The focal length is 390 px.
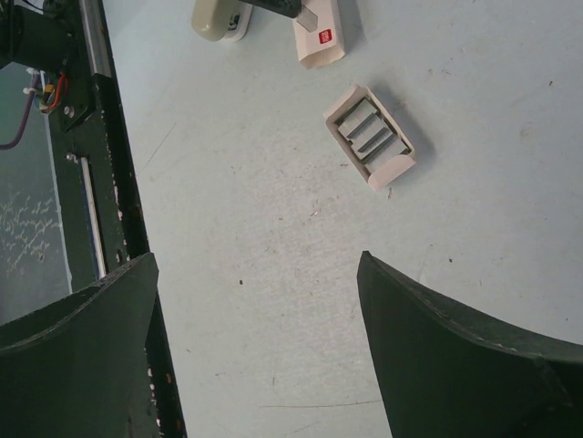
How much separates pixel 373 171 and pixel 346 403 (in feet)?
0.509

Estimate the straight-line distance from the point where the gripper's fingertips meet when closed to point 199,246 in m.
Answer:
0.208

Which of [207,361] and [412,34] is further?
[207,361]

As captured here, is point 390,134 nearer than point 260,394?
Yes

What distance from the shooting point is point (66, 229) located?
464 millimetres

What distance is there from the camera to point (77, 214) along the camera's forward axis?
45.1 cm

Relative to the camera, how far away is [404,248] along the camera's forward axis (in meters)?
0.248

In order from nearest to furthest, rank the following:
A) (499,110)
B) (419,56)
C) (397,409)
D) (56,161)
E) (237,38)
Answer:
(397,409)
(499,110)
(419,56)
(237,38)
(56,161)

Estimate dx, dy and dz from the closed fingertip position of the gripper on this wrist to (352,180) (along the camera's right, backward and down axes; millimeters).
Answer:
(54, -119, -43)

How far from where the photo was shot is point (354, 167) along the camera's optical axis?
26.7cm

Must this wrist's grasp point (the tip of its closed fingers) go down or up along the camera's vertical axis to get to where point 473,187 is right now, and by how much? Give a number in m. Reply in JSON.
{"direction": "up", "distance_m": 0.035}

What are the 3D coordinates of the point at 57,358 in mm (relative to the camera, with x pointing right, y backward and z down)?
(-45, -72, 27)

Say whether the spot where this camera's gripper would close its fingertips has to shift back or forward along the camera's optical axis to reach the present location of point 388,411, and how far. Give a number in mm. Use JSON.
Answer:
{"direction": "back", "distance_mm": 31}

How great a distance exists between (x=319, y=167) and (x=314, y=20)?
0.097m

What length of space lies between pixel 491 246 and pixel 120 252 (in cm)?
35.0

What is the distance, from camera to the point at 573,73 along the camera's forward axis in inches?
8.07

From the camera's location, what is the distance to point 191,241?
0.350 metres

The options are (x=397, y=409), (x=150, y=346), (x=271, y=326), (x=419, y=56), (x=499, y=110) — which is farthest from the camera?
(x=150, y=346)

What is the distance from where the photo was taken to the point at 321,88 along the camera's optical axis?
11.09 inches

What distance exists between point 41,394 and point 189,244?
289mm

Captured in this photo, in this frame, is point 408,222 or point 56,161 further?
point 56,161

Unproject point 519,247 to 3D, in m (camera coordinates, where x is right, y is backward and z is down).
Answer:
(0.119, -0.215, 0.015)

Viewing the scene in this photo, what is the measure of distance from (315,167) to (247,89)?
9.4cm

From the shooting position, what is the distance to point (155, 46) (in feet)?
1.266

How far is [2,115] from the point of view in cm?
58.9

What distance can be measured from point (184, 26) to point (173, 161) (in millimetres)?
127

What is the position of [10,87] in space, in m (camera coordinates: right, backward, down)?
(-0.438, -0.573, -0.206)
